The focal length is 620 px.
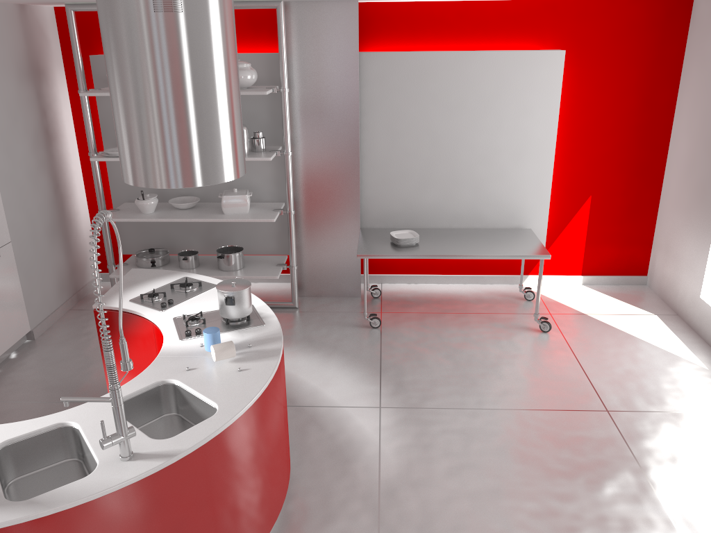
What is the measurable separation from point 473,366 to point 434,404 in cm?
61

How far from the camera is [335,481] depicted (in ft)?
11.3

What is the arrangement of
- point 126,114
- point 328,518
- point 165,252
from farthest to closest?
point 165,252, point 328,518, point 126,114

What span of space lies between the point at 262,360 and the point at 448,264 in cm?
344

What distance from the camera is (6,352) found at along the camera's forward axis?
4835 millimetres

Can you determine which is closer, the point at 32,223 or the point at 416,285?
the point at 32,223

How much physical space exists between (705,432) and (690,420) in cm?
12

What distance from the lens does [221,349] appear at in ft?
9.51

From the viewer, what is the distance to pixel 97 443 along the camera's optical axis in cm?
239

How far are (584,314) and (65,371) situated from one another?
431cm

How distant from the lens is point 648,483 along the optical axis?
3416mm

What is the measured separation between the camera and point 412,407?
414 centimetres

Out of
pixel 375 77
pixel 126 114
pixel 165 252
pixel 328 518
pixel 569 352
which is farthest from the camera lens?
pixel 165 252

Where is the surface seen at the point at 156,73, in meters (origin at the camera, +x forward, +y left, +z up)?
(2.83, 0.91, 0.88)

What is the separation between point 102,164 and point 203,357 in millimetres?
3621

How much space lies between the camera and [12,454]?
2435 mm

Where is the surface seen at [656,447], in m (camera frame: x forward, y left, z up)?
(3.71, -1.81, -1.09)

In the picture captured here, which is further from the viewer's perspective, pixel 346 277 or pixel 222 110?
pixel 346 277

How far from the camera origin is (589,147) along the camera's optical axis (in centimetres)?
563

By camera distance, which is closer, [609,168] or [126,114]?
[126,114]

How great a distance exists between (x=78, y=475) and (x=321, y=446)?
158 cm

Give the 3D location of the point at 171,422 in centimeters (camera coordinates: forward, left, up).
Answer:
(282, 84, -71)

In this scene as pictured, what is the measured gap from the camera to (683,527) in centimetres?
311
